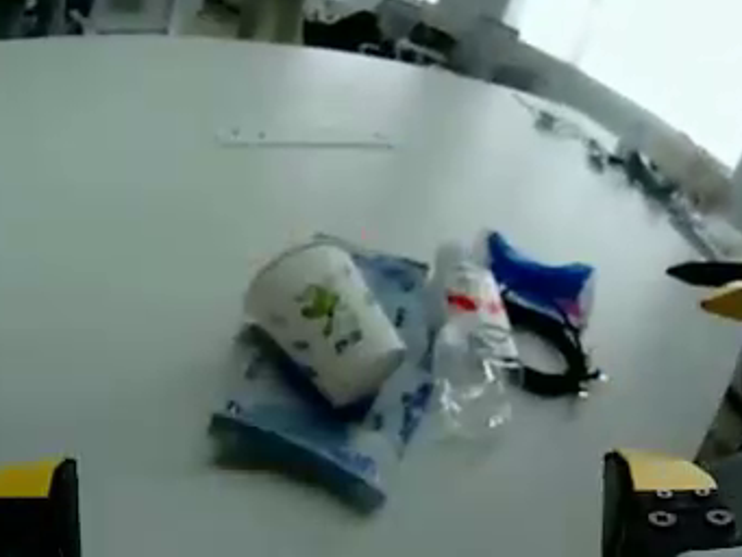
Side to side, the width of the white paper cup is about 6 centimeters.
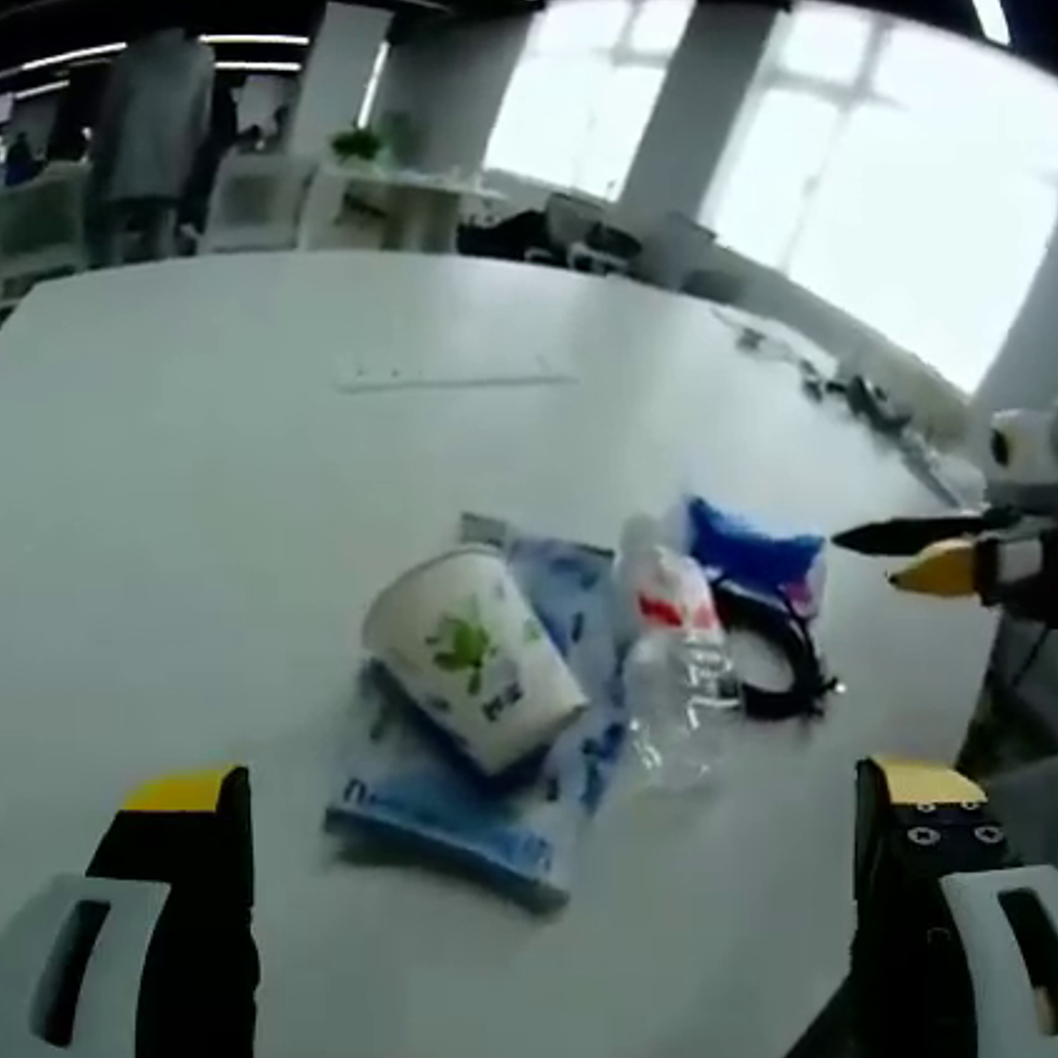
Side to side, the width of the paper cup is about 6 centimeters.
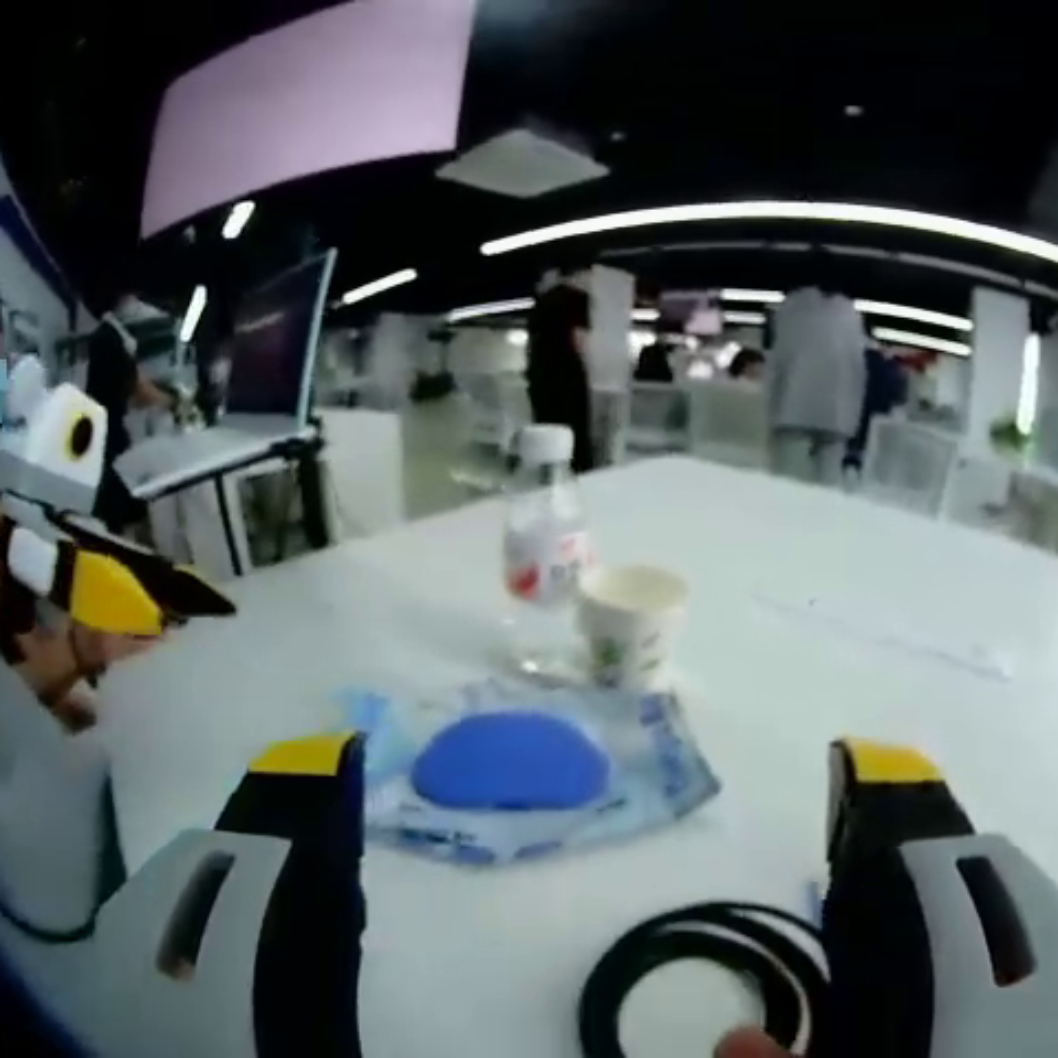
Side to side, the width of the cup is about 6 centimeters.
